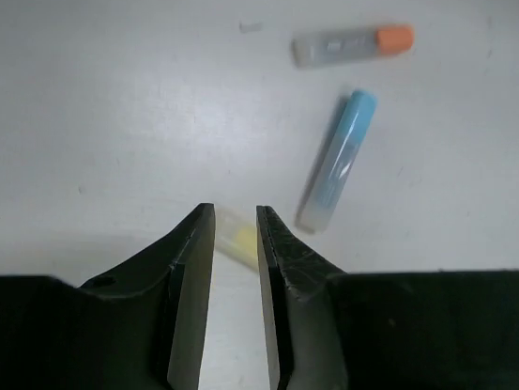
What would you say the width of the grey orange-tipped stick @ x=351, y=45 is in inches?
1 in
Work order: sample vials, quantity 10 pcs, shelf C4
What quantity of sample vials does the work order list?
The work order lists 10 pcs of sample vials.
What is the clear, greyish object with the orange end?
A small tube with an orange cap
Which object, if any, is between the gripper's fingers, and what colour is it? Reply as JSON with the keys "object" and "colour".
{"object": "small tube-like item", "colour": "yellowish"}
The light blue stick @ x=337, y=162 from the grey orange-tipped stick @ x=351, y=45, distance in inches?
4 in
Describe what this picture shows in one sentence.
A black two-fingered gripper is over a pale surface with a few small tube-like objects on it, one with an orange end, one with a blue end and one yellowish.
